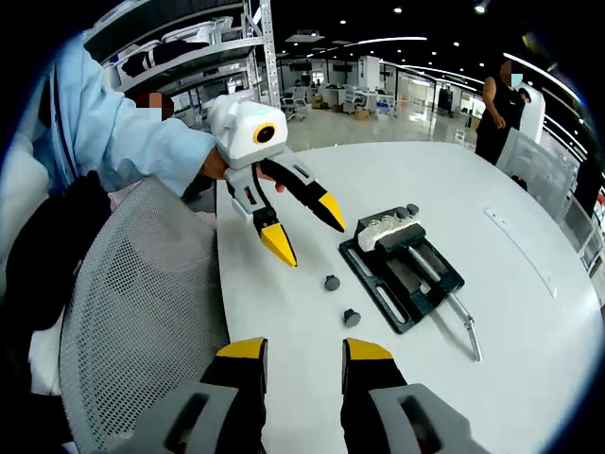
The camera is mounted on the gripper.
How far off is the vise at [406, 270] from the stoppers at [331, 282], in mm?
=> About 96 millimeters.
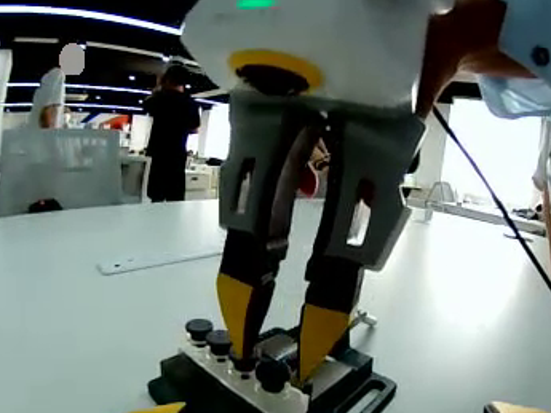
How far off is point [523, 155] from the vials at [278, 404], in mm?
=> About 4882 millimeters.
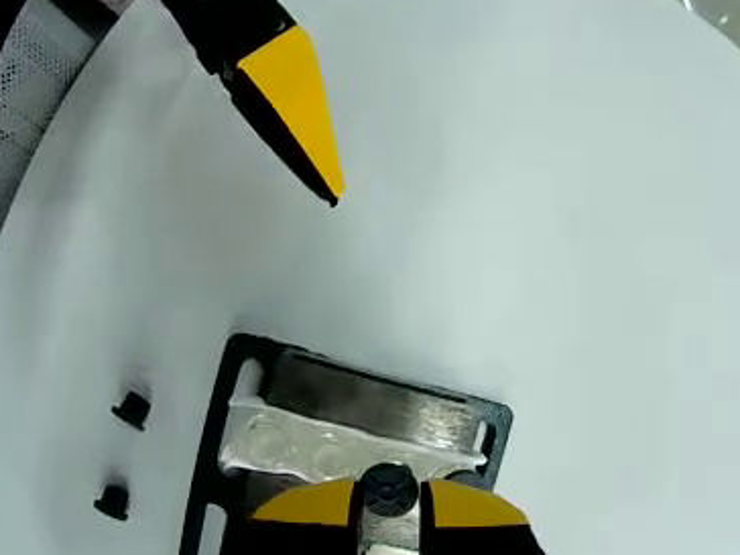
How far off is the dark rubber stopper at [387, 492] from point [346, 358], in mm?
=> About 82 millimeters.
